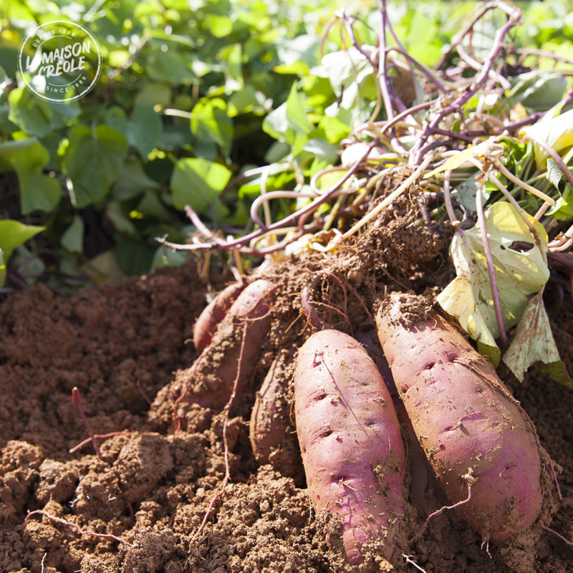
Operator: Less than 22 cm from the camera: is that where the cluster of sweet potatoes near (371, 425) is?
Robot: no
